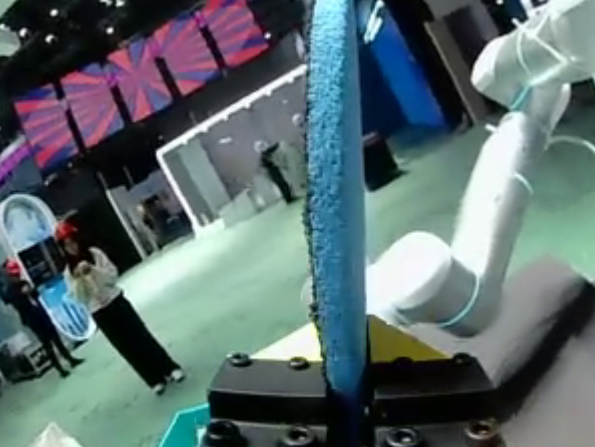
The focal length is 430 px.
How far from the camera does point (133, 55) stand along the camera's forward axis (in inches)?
255.08

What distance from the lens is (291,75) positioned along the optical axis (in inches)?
256.61

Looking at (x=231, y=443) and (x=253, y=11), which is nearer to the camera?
(x=231, y=443)

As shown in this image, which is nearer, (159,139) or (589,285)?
(589,285)

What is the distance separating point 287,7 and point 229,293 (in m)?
4.481

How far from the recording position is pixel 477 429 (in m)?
0.071

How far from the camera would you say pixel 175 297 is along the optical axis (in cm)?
582.9

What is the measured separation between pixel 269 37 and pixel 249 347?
4.968 m

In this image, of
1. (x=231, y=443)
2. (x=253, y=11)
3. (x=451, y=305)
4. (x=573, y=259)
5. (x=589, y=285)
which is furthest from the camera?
(x=253, y=11)

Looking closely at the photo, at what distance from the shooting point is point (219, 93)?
22.067ft

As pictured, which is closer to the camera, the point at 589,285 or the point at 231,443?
the point at 231,443

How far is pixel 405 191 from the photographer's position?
493.1 cm

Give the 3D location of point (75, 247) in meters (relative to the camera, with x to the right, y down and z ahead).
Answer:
(-1.797, 0.246, 3.088)

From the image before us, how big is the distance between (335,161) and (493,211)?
1.620ft

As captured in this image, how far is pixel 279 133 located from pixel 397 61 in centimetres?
223.8

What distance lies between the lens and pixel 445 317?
496 millimetres

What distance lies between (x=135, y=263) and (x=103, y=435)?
4596 millimetres

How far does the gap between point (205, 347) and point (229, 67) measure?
4.604m

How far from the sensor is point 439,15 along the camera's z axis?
539.9 cm

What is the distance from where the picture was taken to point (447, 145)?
18.475 feet

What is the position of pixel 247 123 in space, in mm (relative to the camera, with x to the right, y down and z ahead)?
(-853, -1628, 6868)

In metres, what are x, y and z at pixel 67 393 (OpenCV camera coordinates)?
(-2.926, 2.180, 4.434)

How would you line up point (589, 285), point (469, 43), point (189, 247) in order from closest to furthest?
point (589, 285), point (469, 43), point (189, 247)
